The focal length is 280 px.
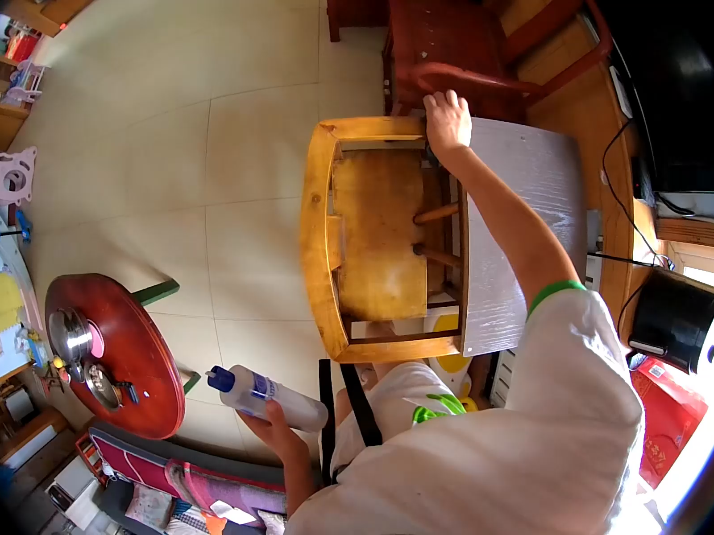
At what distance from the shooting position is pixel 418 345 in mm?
506

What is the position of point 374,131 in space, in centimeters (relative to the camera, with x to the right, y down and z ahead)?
(3.5, -24.4, 45.1)

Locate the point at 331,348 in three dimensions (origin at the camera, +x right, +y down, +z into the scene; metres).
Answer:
(-0.048, 0.156, 0.507)

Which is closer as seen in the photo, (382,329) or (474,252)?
(474,252)

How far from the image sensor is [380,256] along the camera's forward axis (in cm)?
64.2

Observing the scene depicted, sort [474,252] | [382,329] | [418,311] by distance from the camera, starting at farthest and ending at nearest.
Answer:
[382,329], [418,311], [474,252]

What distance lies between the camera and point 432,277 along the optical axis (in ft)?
2.936

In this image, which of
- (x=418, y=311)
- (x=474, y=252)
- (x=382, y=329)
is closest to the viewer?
(x=474, y=252)

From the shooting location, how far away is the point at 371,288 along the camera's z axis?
2.164 feet

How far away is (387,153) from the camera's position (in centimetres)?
61.0

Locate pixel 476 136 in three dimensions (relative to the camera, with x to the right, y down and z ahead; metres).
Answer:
(0.235, -0.250, 0.452)

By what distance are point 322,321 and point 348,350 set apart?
7.8 cm

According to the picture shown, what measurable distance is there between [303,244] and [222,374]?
0.265 meters

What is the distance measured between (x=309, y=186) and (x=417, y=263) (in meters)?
0.329

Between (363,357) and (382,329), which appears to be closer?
(363,357)

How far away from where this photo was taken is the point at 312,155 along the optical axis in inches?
17.82

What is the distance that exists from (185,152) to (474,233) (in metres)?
1.443

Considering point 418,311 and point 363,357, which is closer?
point 363,357

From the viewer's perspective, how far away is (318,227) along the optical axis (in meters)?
0.470

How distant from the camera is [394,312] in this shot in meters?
0.682

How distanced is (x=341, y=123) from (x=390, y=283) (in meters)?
0.381

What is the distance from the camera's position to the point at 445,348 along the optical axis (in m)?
0.515

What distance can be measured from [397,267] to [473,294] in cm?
21.6
